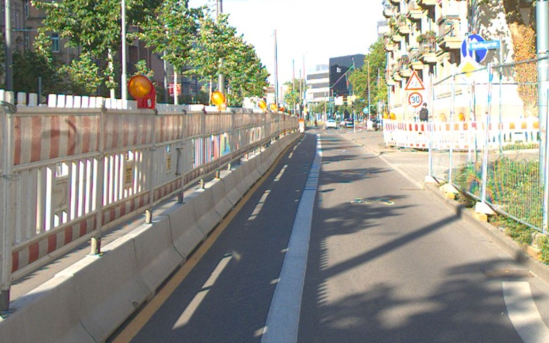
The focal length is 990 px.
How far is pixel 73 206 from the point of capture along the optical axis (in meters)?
6.61

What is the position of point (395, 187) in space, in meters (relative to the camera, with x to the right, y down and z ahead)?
(2.60, 0.32, 21.32)

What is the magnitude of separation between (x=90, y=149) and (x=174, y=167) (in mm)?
3965

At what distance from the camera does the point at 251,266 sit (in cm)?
1039

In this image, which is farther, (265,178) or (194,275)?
(265,178)

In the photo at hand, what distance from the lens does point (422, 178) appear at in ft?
77.2

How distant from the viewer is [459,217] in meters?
15.2

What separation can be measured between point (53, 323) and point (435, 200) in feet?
42.7

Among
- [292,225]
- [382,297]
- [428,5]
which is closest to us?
[382,297]

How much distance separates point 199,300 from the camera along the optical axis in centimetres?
854

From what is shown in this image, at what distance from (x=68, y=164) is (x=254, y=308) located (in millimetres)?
2286

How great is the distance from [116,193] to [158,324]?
3.64ft

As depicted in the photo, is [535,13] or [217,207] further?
[535,13]

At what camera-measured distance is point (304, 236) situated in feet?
42.1

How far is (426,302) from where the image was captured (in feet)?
27.5

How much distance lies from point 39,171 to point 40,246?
1.41 ft

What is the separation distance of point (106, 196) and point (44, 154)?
5.62 feet

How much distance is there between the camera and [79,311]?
6.52 metres

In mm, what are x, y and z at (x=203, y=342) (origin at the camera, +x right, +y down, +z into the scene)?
(-488, 1113, 6936)

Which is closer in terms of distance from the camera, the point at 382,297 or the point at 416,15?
the point at 382,297

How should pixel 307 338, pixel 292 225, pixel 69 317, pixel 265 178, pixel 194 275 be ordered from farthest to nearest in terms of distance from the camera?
pixel 265 178 → pixel 292 225 → pixel 194 275 → pixel 307 338 → pixel 69 317

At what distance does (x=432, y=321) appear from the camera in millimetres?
7683

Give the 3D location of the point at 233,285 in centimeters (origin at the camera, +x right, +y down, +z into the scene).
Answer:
(-38, 100, 930)
